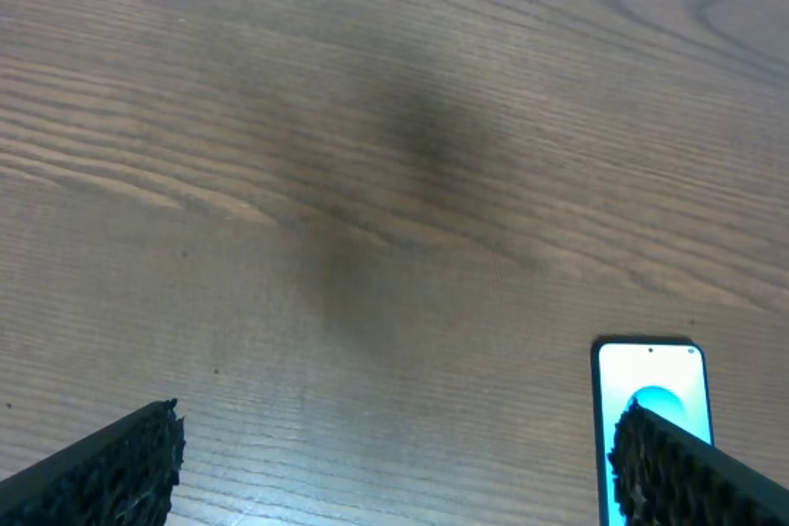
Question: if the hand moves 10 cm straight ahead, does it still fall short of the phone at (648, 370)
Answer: Yep.

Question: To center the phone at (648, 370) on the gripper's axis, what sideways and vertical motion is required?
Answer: Right by 159 mm, down by 123 mm.

